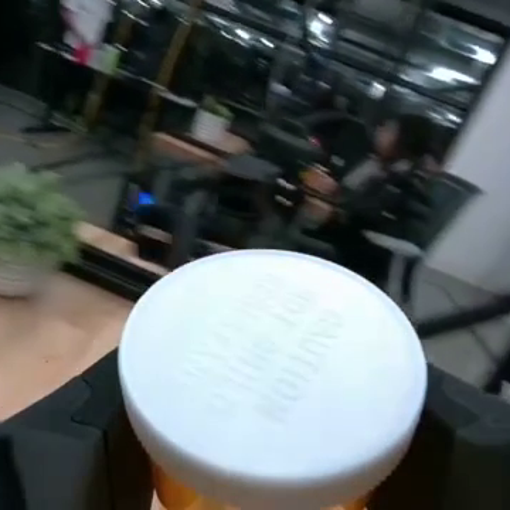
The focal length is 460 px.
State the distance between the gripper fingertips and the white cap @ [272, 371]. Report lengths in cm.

about 4.4 centimeters

